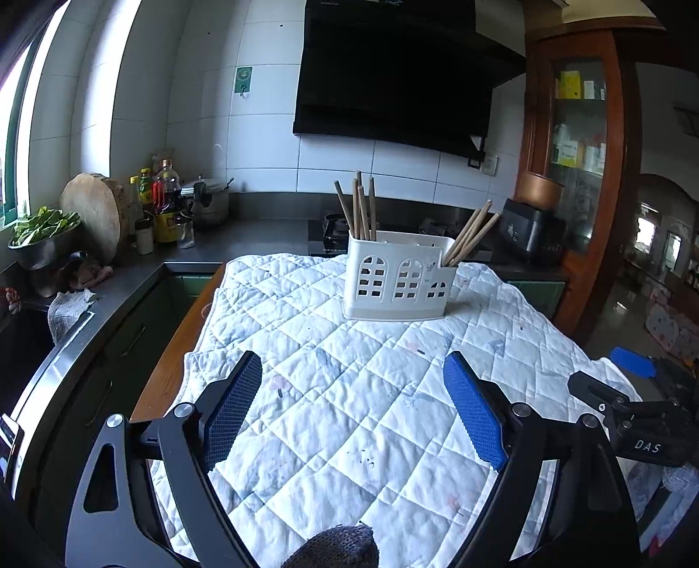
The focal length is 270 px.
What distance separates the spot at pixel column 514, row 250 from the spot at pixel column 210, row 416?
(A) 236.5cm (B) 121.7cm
B
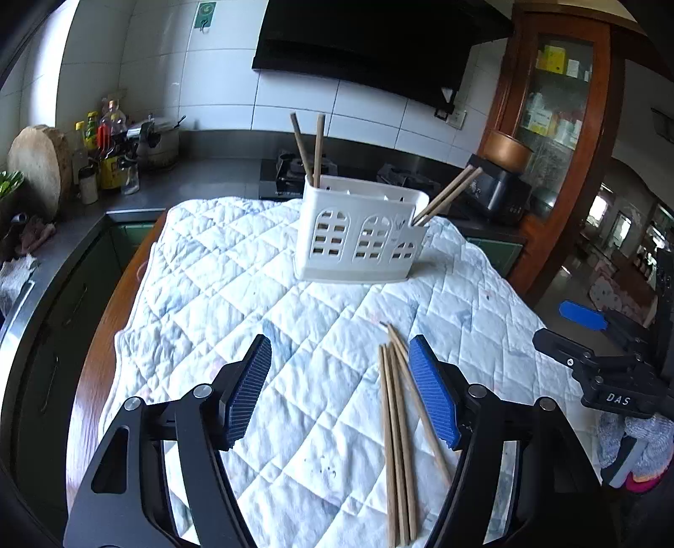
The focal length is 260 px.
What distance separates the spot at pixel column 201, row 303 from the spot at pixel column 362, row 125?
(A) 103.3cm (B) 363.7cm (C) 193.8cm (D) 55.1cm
A
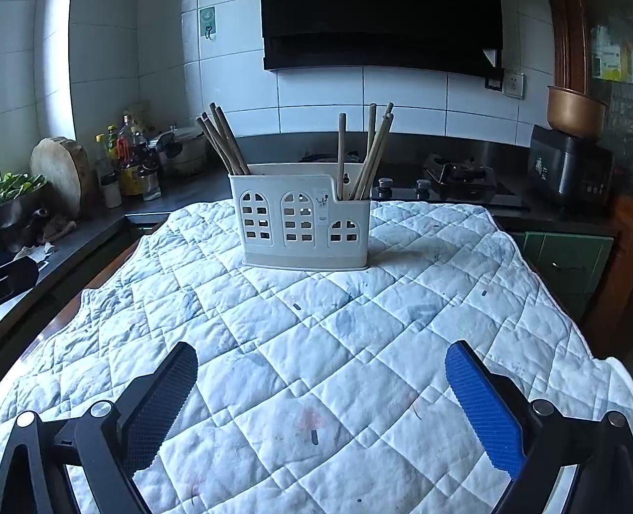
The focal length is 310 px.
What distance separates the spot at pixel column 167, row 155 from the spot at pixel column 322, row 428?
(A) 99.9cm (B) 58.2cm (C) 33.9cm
A
